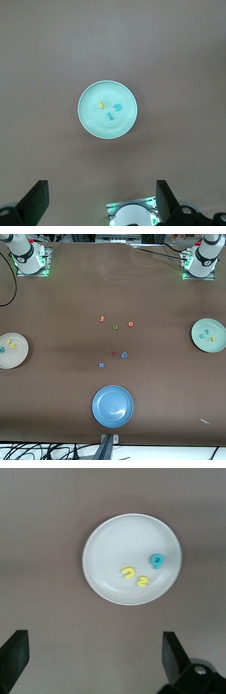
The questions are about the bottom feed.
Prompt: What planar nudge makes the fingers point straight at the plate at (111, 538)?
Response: Needs 0.4 inches right and 2.2 inches up to point at the plate at (111, 538).

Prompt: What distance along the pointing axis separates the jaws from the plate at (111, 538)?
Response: 12.1 inches ahead.

